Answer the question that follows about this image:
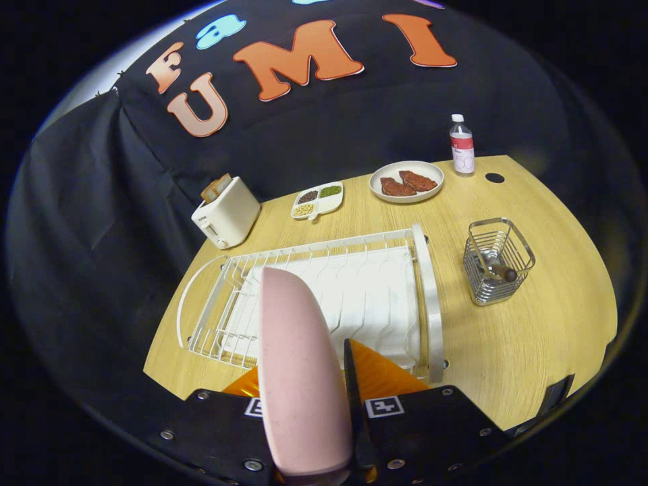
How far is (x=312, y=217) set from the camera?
0.557 m

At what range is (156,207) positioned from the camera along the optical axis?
0.834 m

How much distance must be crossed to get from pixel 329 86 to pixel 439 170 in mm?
424

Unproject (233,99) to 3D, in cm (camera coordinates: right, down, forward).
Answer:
(-31.3, -57.7, 56.2)

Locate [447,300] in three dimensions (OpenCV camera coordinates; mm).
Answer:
(178, 93, 273)

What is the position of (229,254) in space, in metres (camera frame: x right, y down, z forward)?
(-0.278, 0.038, 0.607)

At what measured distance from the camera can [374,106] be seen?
1.716 ft

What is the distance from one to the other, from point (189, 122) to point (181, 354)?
0.938 m

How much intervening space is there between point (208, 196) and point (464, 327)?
27.03 inches

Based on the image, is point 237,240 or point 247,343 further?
point 237,240

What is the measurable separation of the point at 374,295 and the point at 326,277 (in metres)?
0.102

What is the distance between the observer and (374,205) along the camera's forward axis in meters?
0.523

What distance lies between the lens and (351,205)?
1.833 feet

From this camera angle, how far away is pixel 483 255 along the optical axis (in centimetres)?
27.4

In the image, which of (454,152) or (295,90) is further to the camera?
(295,90)

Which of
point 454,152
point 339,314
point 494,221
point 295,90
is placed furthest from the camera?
point 295,90

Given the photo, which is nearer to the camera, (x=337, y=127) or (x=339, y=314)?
(x=339, y=314)

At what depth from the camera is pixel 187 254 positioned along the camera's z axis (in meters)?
0.981

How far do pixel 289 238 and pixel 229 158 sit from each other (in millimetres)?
532

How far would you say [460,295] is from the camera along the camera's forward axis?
270mm

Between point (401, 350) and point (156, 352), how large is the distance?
64.1 cm

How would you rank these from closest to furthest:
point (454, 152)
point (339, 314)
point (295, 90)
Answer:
point (339, 314), point (454, 152), point (295, 90)

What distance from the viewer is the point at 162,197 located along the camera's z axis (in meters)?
0.851
